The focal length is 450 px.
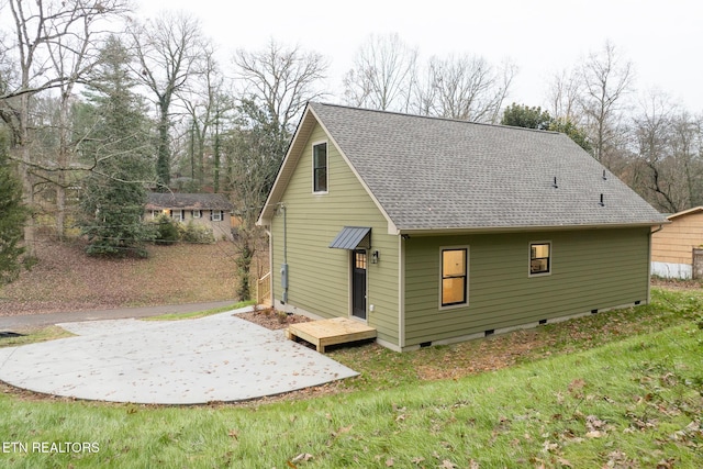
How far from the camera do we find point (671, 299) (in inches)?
577

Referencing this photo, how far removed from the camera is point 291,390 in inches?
300

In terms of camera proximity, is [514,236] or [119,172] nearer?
[514,236]

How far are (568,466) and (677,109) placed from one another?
34.0 meters

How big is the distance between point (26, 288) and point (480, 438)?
24.5 metres

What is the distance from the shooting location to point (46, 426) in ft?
17.2

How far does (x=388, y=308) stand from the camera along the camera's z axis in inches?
391

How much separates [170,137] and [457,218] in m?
33.5

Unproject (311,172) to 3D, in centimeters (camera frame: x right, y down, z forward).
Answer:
(-113, -174, 1283)

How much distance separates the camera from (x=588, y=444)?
3.80 metres

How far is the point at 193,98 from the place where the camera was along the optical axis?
37188 millimetres

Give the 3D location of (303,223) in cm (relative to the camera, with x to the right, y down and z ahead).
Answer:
(-141, -33, 1342)

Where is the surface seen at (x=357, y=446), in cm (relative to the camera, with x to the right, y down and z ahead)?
(6, 198, 423)

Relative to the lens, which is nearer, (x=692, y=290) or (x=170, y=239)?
(x=692, y=290)

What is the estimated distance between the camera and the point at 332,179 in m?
11.9

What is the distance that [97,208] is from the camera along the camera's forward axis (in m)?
26.9

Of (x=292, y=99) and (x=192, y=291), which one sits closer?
(x=192, y=291)

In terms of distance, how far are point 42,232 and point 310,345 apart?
25.7m

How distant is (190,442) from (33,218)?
22385mm

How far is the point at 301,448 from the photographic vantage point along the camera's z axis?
169 inches

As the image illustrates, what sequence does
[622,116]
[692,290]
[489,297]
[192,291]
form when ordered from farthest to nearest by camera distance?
[622,116]
[192,291]
[692,290]
[489,297]

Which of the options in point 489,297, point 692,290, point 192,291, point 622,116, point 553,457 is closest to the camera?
point 553,457

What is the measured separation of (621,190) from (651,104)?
20.0 metres
